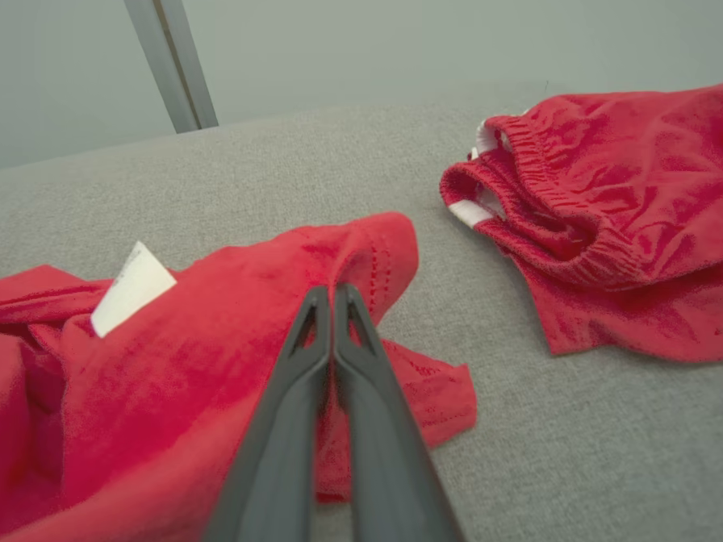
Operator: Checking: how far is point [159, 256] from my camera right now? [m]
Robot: It's roughly 0.222 metres from the lens.
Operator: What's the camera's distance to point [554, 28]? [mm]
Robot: Roughly 675 millimetres.
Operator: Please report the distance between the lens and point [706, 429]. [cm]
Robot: Roughly 15.4 centimetres.
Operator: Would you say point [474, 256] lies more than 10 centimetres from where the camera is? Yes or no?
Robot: yes
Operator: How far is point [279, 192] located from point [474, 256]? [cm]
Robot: ~13.3 centimetres
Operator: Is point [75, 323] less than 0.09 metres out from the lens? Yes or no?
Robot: no
